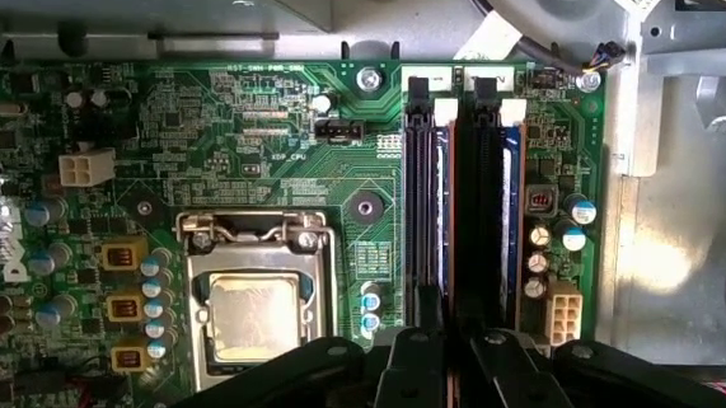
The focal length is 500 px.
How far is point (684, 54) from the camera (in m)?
0.14
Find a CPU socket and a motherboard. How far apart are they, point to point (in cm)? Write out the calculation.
CPU socket: at (261, 270), depth: about 17.0 cm
Motherboard: at (207, 216), depth: about 16.8 cm
Gap in the image plane: about 2.5 cm
Depth gap = 17.0 - 16.8 = 0.2 cm
Distance = sqrt(gap in the image plane^2 + depth gap^2) = sqrt(2.5^2 + 0.2^2) = 2.5 cm
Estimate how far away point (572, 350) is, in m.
0.11
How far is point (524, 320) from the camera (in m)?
0.17
